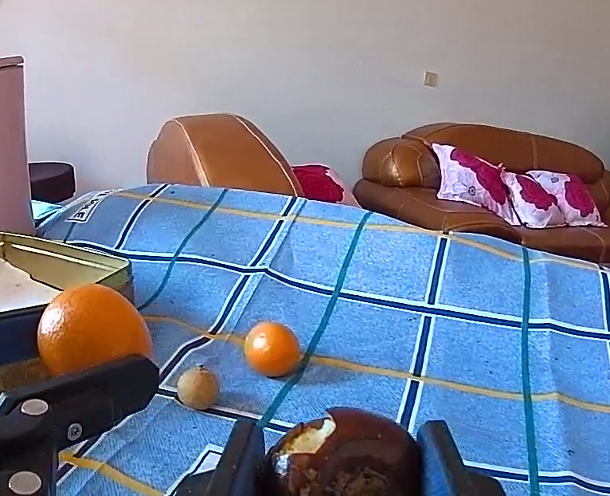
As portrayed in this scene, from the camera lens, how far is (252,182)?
53.36 inches

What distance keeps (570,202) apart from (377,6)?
160.3 cm

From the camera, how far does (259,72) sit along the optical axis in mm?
2510

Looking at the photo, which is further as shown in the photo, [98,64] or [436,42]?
[436,42]

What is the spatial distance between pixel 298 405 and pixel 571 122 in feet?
12.199

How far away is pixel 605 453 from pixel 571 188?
9.436ft

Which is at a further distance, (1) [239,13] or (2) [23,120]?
(1) [239,13]

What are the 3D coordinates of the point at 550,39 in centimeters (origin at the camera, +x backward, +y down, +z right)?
(-297.7, -155.5, 171.6)

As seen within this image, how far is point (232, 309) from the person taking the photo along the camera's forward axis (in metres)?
0.380

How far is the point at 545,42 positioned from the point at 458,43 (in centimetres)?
78.0

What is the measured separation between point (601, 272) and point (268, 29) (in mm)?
2430

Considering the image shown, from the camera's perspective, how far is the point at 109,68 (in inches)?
88.52

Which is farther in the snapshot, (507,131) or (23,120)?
(507,131)

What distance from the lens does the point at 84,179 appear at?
7.829 feet

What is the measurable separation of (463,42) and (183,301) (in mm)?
2965

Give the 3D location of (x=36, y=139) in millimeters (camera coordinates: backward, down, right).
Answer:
(-2229, -593, -1392)

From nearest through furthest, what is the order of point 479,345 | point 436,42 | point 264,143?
point 479,345 < point 264,143 < point 436,42

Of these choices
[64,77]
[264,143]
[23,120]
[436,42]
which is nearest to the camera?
[23,120]

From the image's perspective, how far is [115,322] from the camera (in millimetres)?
144

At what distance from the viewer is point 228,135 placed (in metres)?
1.479

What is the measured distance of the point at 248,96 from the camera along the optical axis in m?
2.539

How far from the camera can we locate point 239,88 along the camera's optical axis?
250.9 cm

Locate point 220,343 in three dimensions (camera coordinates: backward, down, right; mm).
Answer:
(-347, 68, -62)
